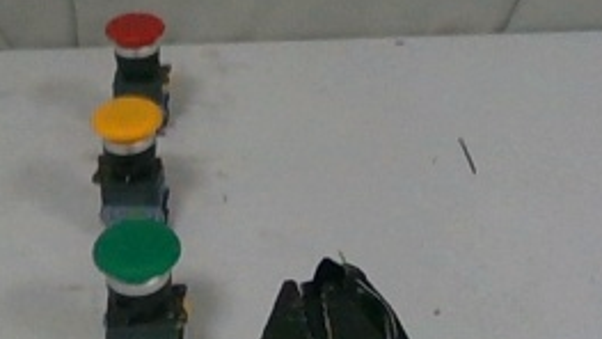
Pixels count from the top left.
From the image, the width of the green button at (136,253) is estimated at 36 mm.
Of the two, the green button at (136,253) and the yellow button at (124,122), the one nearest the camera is the green button.
